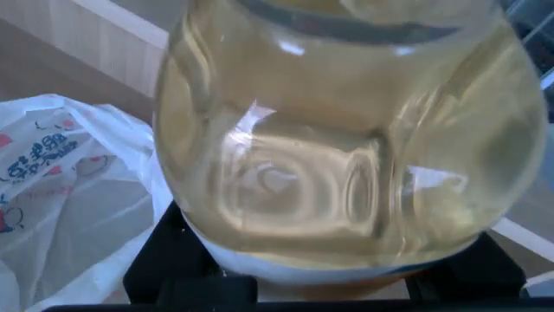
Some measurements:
| distance from camera to the spot at (68,162) (centimeters) | 43 |
| distance from camera to the spot at (124,195) (centimeters) | 43 |
| distance from camera to the spot at (78,24) (centimeters) | 56 |
